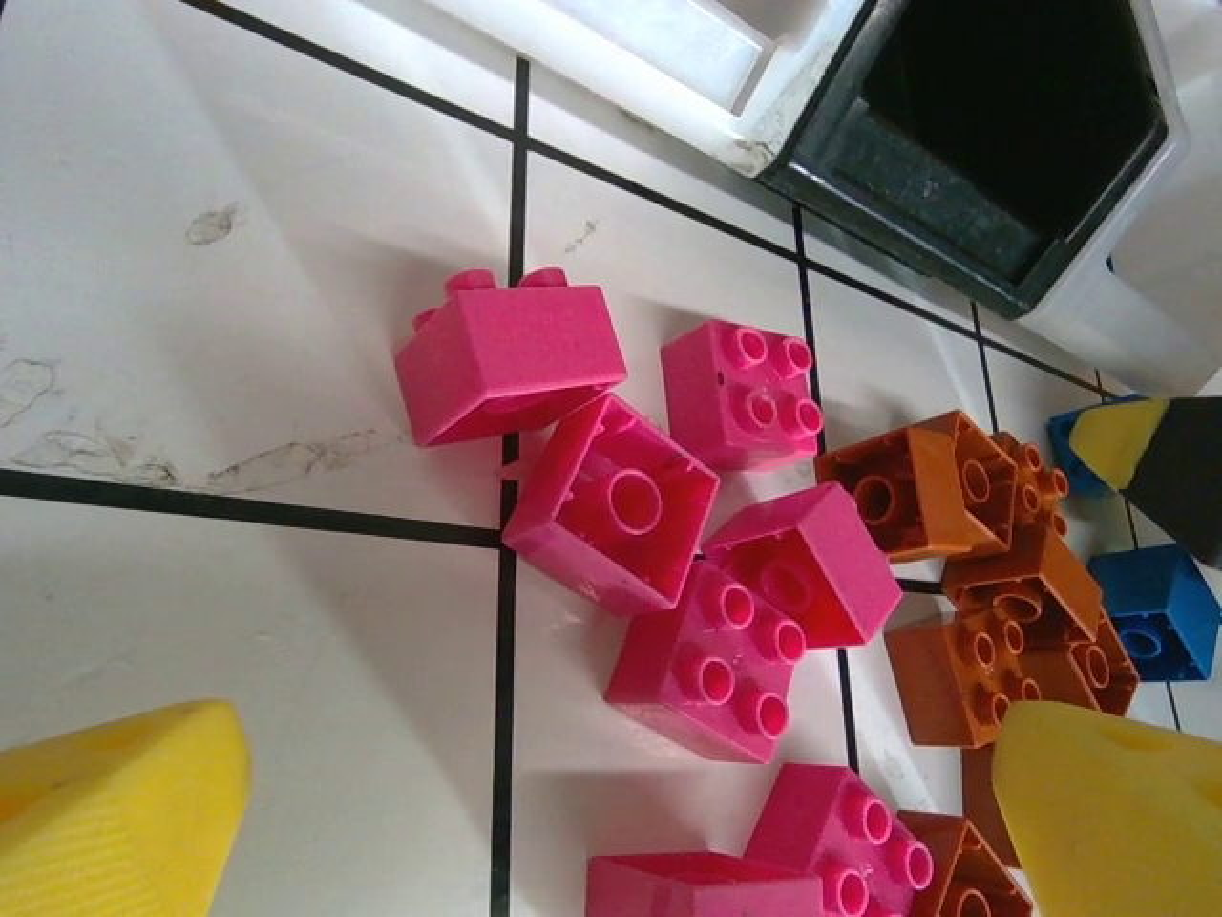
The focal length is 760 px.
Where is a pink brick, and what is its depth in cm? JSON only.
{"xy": [799, 549], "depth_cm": 16.2}
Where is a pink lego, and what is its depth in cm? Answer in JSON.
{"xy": [499, 362], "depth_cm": 12.8}
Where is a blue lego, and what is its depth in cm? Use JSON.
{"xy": [1165, 610], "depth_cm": 24.7}
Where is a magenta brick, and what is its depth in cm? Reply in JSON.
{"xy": [821, 826], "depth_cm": 15.8}
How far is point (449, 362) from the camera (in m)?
0.13
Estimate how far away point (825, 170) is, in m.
0.20
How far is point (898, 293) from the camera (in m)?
0.27
